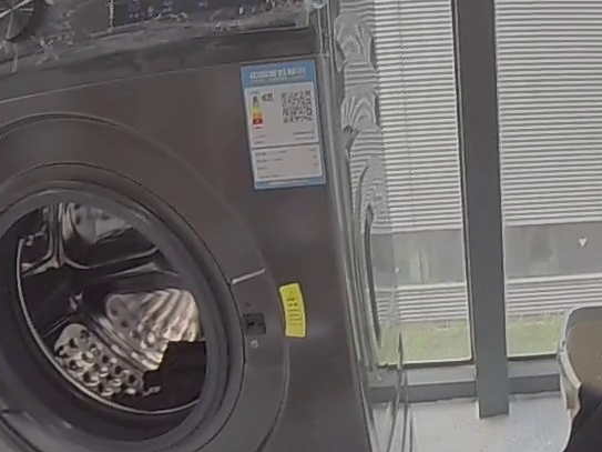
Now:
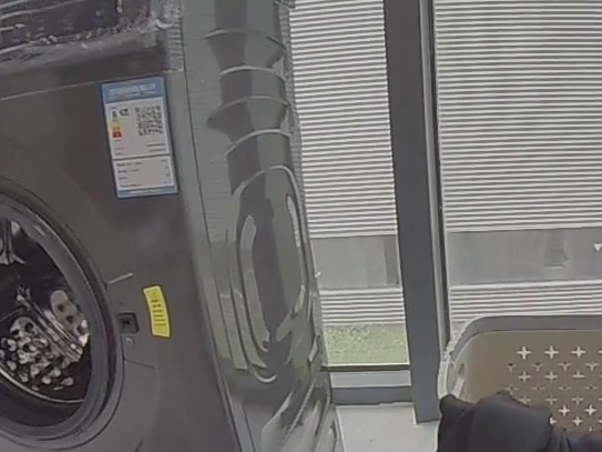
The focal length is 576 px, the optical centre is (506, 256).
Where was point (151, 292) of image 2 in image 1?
[287, 290]
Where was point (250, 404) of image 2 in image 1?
[373, 404]
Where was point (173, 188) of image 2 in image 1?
[321, 178]
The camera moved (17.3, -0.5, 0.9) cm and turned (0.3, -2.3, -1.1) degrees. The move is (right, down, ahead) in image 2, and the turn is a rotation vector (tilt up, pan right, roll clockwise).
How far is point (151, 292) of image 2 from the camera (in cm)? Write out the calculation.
In image 1: (287, 290)
Lens distortion: too large to triangulate
Estimated depth ≈ 53.1 cm
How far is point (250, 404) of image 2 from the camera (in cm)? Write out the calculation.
In image 1: (373, 404)
Lens distortion: too large to triangulate
Estimated depth ≈ 63.2 cm
